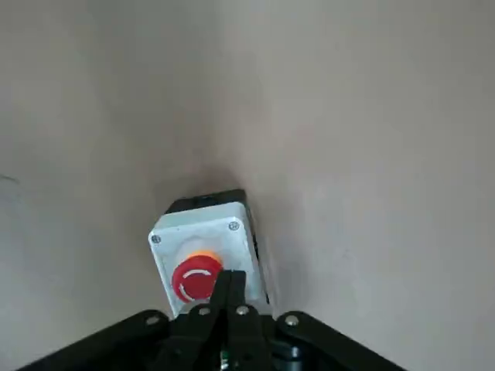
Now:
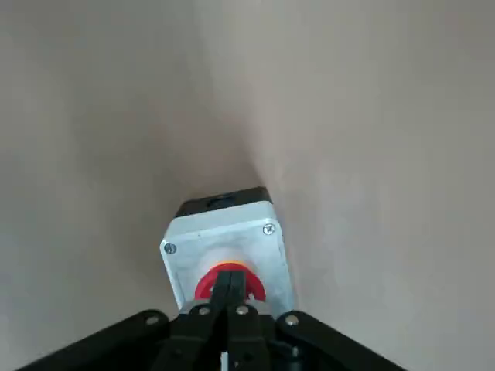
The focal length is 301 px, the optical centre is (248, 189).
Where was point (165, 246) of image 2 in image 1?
[152, 237]
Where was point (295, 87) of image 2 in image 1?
[266, 105]
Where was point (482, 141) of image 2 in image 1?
[434, 151]
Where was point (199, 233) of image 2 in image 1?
[178, 228]
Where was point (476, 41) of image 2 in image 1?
[425, 66]
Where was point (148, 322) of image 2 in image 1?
on the gripper
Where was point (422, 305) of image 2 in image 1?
[386, 295]
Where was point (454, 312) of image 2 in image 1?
[415, 302]
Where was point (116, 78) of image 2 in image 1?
[118, 98]
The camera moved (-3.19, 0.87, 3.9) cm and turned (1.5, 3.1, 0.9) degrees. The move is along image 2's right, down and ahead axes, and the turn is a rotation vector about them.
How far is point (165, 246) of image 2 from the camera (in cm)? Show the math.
Match in image 1: (152, 237)
Lens distortion: small
Corrected for the turn = (152, 237) rotated by (-1.5, -3.1, -0.9) degrees = (134, 248)
Parallax in x = 134 - 165 = -31 px
Pixels from centre = 134 - 248 = -114 px
Depth = (focal length × move right - pixels from centre × move ahead) / parallax = (301 × (-3.19) - (-114) × 3.9) / (-31) = (-960.19 - (-444.6)) / (-31) = -515.59 / (-31) = 16.6 cm
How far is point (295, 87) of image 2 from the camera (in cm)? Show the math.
Match in image 1: (266, 105)
Lens distortion: small
Corrected for the turn = (266, 105) rotated by (-1.5, -3.1, -0.9) degrees = (248, 113)
Parallax in x = 248 - 295 = -47 px
Pixels from centre = 248 - 248 = 0 px
Depth = (focal length × move right - pixels from centre × move ahead) / parallax = (301 × (-3.19) - 0 × 3.9) / (-47) = (-960.19 - 0) / (-47) = -960.19 / (-47) = 20.4 cm
